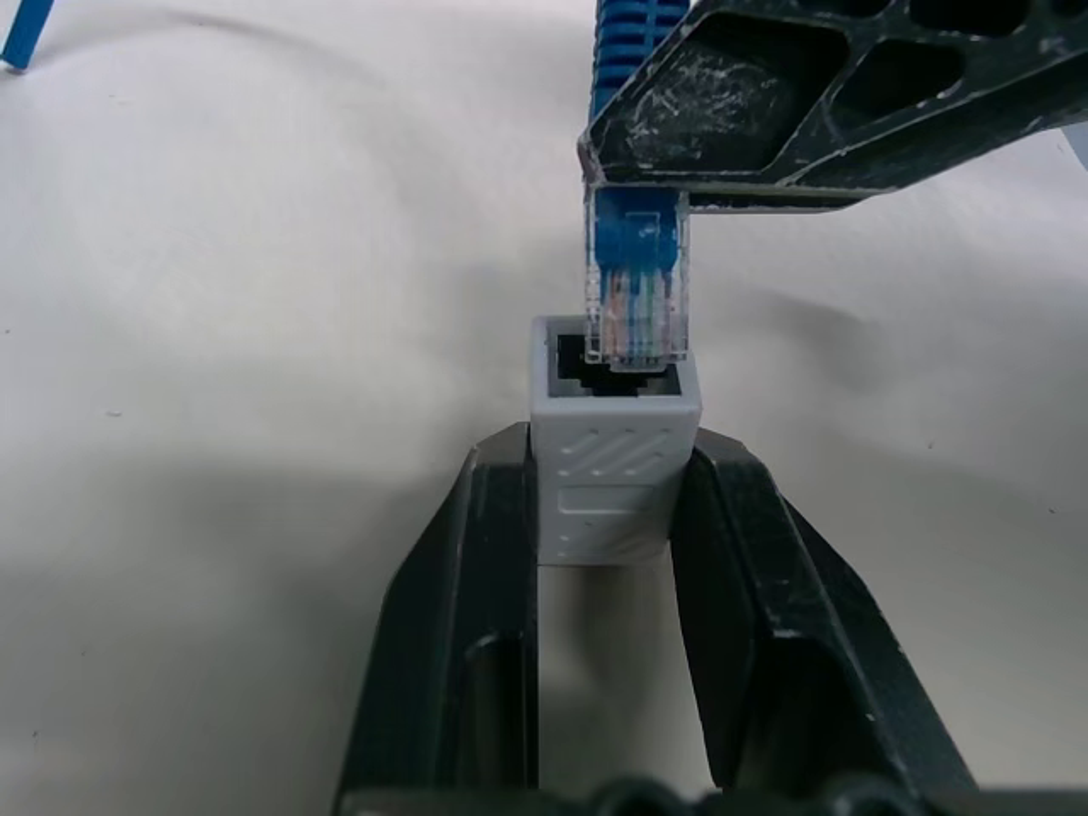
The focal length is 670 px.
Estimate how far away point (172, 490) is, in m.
0.098
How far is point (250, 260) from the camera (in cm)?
12.7
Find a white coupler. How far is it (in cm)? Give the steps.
Location: (611, 459)
Opposite edges: (531, 440), (694, 440)
Size in pixels = 694 - 531 = 163 px
Real size: about 2.0 cm
Distance from the camera = focal length * real size / size in pixels = 670 * 2.0 / 163 = 8.2 cm
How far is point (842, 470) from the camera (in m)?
0.110
